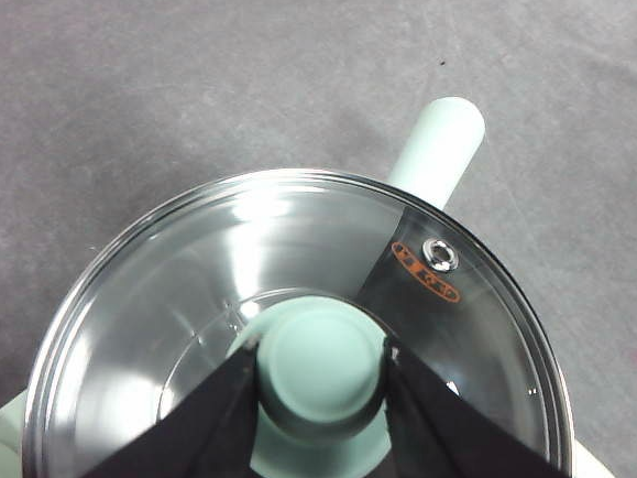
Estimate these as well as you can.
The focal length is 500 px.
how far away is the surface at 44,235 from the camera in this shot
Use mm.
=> 317 mm
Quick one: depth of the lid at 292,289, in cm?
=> 18.4 cm
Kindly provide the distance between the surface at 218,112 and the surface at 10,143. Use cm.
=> 14.1 cm
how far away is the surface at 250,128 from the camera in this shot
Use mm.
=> 365 mm
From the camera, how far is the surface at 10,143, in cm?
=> 34.3 cm
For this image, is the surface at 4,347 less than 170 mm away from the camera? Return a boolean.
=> false
